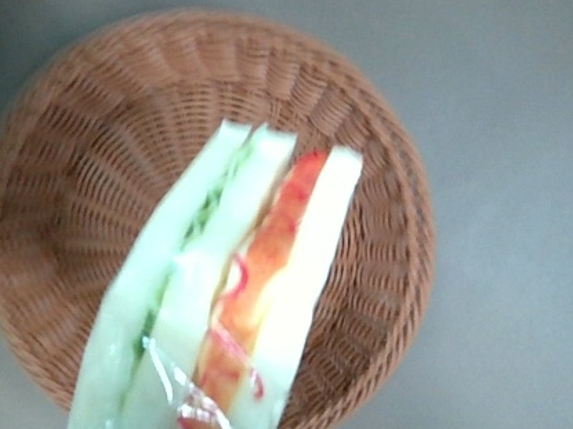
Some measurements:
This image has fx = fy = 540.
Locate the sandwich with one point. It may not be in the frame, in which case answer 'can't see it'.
(x=206, y=378)
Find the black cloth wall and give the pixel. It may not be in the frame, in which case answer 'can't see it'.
can't see it
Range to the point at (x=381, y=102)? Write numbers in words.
thirteen inches
